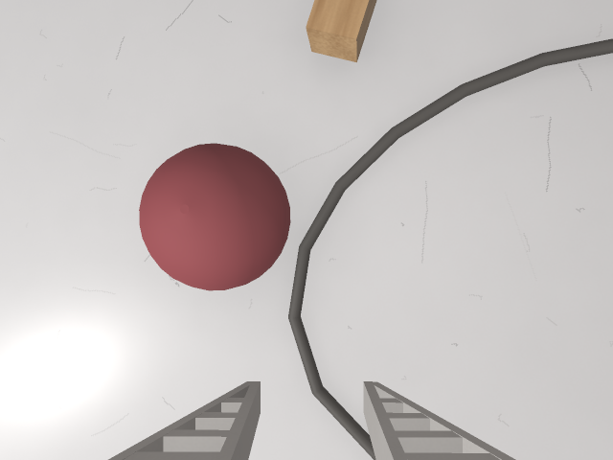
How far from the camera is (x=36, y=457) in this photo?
0.599 feet

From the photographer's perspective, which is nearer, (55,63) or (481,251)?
(481,251)

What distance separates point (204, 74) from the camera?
0.182 m

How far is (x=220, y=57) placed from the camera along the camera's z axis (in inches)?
7.13

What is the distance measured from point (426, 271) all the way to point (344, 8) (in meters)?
0.116

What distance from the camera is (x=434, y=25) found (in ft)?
0.549

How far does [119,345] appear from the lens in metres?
0.180

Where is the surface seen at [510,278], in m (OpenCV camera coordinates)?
(0.086, 0.020, 0.156)

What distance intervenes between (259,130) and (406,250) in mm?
88

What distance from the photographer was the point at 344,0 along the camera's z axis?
6.06 inches

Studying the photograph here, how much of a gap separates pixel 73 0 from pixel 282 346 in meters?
0.207

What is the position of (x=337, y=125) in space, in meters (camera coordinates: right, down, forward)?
(0.014, -0.048, 0.171)

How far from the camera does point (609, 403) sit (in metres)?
0.148

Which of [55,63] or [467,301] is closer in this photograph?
[467,301]

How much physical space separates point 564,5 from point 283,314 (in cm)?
18.1

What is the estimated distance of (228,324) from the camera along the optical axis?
0.173m
